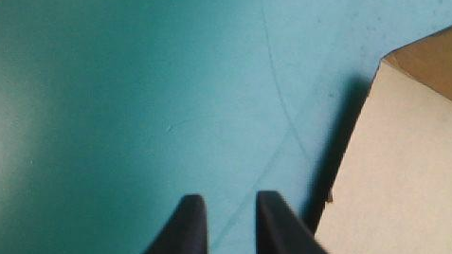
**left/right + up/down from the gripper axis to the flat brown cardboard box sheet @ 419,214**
To line the gripper up with the flat brown cardboard box sheet @ 419,214 in its own frame, it should move 0.13 metres right and 0.10 metres down.

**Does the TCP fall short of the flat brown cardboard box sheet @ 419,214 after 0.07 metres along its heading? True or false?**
True.

